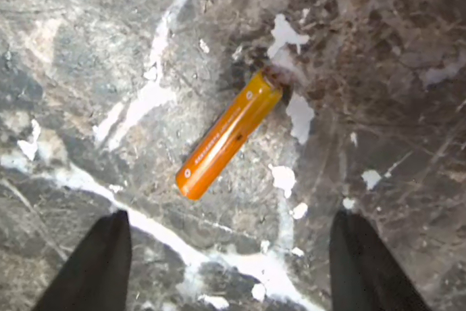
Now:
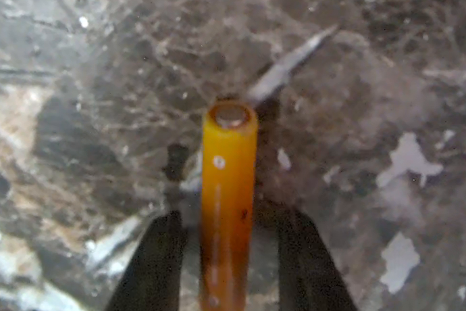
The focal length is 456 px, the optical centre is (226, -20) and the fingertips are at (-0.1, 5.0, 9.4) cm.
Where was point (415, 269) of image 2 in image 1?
[313, 122]
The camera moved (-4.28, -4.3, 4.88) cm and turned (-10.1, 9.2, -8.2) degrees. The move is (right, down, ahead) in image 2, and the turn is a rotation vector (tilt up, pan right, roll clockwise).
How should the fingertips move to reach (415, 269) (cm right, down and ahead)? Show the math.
In image 1: (313, 122)
Lens distortion: small
With the camera's turn undone = (313, 122) rotated by (10.1, -9.2, 8.2) degrees = (223, 41)
Disparity in y = 41 − 269 = -228 px
Pixels from centre = 41 − (-20) = 61 px
Depth = (focal length × move down − pixels from centre × move ahead) / disparity = (456 × (-4.3) − 61 × 4.88) / (-228) = (-1960.8 − 297.68) / (-228) = -2258.48 / (-228) = 9.9 cm
Right of the camera ≈ 4.1 cm
Down from the camera ≈ 5.9 cm
Offset = (right, down, depth) − fingertips = (4.1, 5.9, 9.9) − (-0.1, 5.0, 9.4) = (4.2, 0.9, 0.5) cm
Between the fingers? maybe
